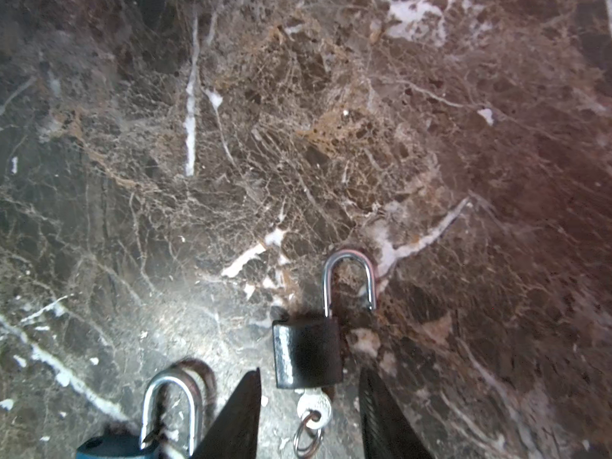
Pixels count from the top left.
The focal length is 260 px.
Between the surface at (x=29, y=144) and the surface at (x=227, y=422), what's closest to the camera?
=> The surface at (x=227, y=422)
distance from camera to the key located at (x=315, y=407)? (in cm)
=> ~12.1cm
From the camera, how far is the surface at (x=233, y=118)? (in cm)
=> ~14.3cm
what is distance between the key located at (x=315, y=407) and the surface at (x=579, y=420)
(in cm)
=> ~12.2cm
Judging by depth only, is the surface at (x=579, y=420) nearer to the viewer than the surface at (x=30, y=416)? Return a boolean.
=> True
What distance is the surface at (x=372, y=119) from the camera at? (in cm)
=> ~13.6cm
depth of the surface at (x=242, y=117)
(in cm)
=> ~14.3cm
